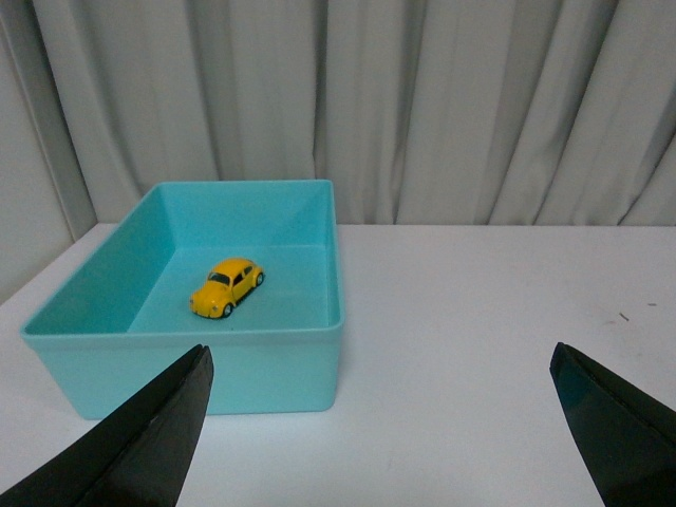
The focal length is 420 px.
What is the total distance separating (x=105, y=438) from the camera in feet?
0.227

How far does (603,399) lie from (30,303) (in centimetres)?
62.6

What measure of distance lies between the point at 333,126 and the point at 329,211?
0.387 ft

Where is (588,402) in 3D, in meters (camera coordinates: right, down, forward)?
(0.052, 0.030, 0.087)

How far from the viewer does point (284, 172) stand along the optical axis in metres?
0.608

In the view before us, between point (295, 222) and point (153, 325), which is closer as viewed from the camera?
point (153, 325)

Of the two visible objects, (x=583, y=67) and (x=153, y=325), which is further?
(x=583, y=67)

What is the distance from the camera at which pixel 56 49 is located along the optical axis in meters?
0.524

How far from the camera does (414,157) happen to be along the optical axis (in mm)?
603

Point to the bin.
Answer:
[264, 359]

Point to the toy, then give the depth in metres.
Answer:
(228, 286), 0.475 metres

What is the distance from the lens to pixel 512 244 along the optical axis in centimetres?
68.6

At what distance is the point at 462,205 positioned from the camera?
64.0 centimetres

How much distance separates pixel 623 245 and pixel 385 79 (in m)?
0.480

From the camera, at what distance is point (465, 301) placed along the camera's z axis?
1.789 feet

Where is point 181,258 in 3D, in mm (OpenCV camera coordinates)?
(-226, -2, 607)

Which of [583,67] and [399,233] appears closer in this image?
[583,67]

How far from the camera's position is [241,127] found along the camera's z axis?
58.1 centimetres

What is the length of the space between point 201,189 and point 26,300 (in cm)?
26.2
